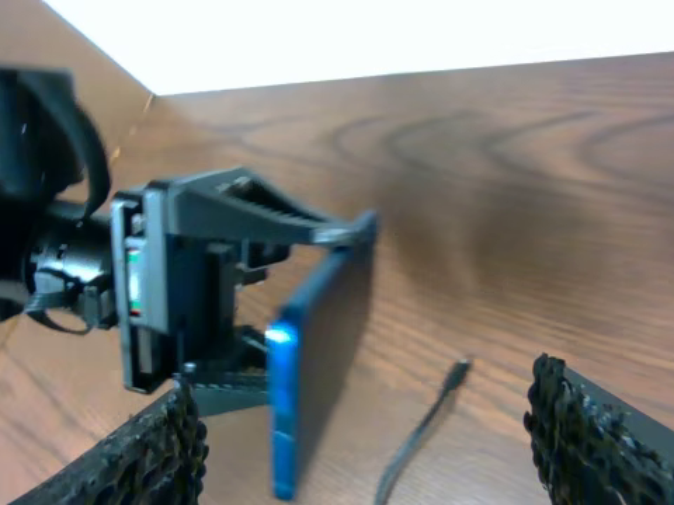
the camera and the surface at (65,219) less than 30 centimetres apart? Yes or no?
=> yes
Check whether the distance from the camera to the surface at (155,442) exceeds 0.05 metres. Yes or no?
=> yes
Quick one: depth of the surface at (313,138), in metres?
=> 0.588 metres
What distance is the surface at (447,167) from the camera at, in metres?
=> 0.457 metres
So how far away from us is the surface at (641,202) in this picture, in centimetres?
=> 34.4 centimetres
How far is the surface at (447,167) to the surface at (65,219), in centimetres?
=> 34.4 centimetres
